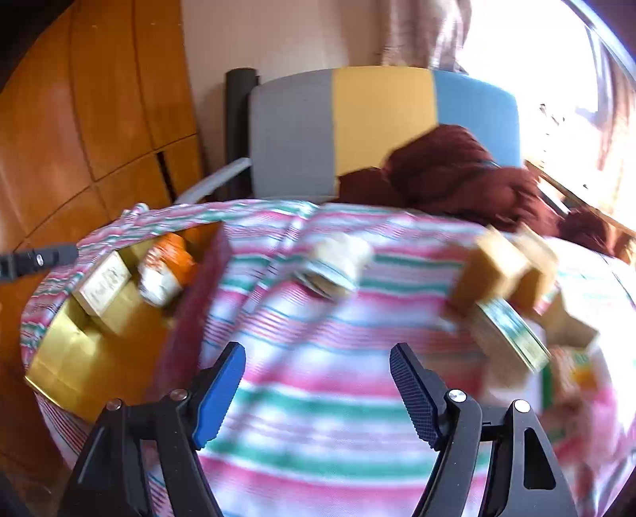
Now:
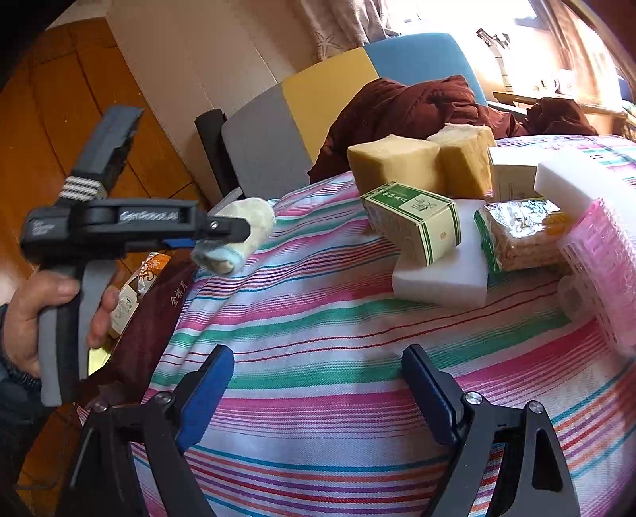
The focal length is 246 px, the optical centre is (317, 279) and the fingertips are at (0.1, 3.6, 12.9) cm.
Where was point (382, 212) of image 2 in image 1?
[498, 335]
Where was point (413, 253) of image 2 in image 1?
[505, 376]
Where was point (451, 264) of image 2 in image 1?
[522, 388]
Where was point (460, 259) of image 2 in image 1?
[528, 384]
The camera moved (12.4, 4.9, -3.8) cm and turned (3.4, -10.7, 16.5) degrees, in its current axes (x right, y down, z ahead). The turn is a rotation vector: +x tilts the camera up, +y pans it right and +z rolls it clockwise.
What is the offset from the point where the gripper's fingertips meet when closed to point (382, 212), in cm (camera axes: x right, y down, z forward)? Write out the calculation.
Same point in image 1: (498, 335)
Lens distortion: too large to triangulate
Estimated depth ≈ 14.9 cm
Right of the camera ≈ 4.2 cm
Down from the camera ≈ -4.3 cm
From the fingertips = (right, down, depth) - fingertips = (4.2, -4.3, 14.9) - (0.1, 3.6, 12.9) = (4.1, -7.9, 2.0) cm
Between the fingers? no
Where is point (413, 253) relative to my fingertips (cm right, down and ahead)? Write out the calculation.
Same point in image 1: (505, 376)
Lens distortion: too large to triangulate
Estimated depth ≈ 13.8 cm
Right of the camera ≈ 5.8 cm
Down from the camera ≈ -1.6 cm
From the fingertips = (right, down, depth) - fingertips = (5.8, -1.6, 13.8) - (0.1, 3.6, 12.9) = (5.7, -5.2, 0.9) cm
Between the fingers? no
